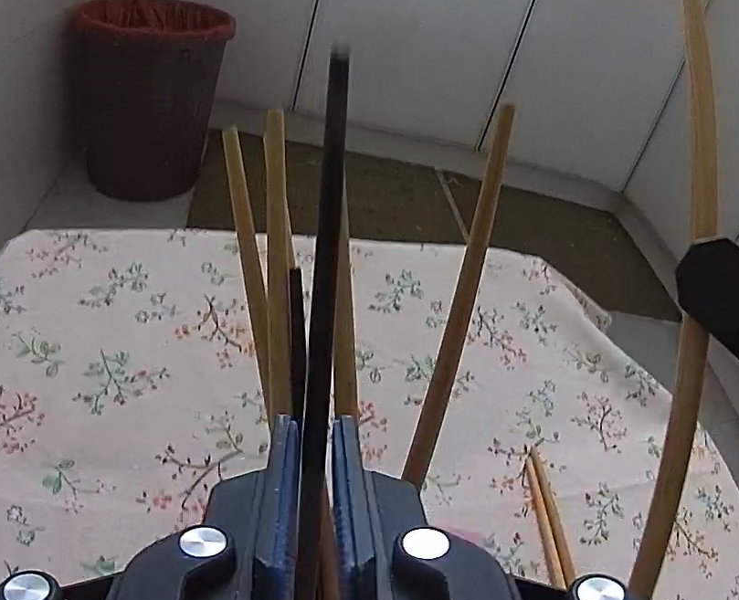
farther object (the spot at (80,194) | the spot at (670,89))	The spot at (670,89)
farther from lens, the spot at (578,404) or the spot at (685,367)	The spot at (578,404)
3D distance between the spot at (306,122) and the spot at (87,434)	93 cm
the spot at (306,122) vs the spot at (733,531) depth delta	76 cm
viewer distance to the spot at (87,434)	27 cm
